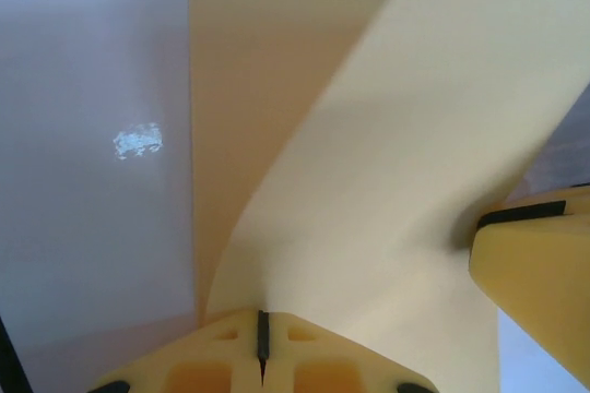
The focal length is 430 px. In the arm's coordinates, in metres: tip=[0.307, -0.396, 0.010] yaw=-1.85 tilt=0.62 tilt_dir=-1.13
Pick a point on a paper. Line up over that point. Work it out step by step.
Paper: pixel (483, 43)
Spot straight below the gripper: (262, 333)
Error right in the image: about 0.063 m
Error up in the image: about 0.069 m
Image right, in the arm's axes = (cos(yaw), sin(yaw)) = (cos(-1.85), sin(-1.85)) = (-0.276, -0.961)
Image up, in the arm's axes = (-sin(yaw), cos(yaw)) = (0.961, -0.276)
Move = error right * image right + error up * image up = 0.063 * (-0.276, -0.961) + 0.069 * (0.961, -0.276) = (0.049, -0.080) m
Target = tip + move = (0.307, -0.396) + (0.049, -0.080) = (0.356, -0.476) m
Distance to move = sqrt(0.049^2 + (-0.080)^2) = 0.094 m
Already lined up (within 0.02 m)? 0.094 >= 0.02, so no
